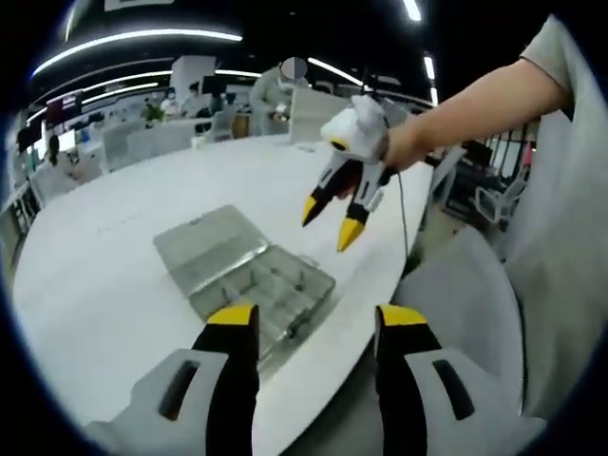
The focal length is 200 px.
Operator: What distance separates the spot at pixel x=188, y=111 from the camera (cm)? Round it. Answer in a sentence.
Robot: The spot at pixel x=188, y=111 lies at roughly 278 centimeters from the camera.
Operator: Please compute the straight-line distance between the spot at pixel x=180, y=244 and the spot at pixel x=219, y=215. Measure in cm. Round it. Answer in a sentence.
Robot: The spot at pixel x=180, y=244 and the spot at pixel x=219, y=215 are 9 centimeters apart.
Operator: So which is further, the spot at pixel x=219, y=215 or the spot at pixel x=384, y=201? Answer in a sentence.
Robot: Between the spot at pixel x=384, y=201 and the spot at pixel x=219, y=215, the one that lies farther from the camera is the spot at pixel x=384, y=201.
Operator: Checking: how far is the spot at pixel x=186, y=134 from my camera right now (cm)? Round it. Answer in a sentence.
Robot: The spot at pixel x=186, y=134 has a depth from the camera of 96 centimeters.
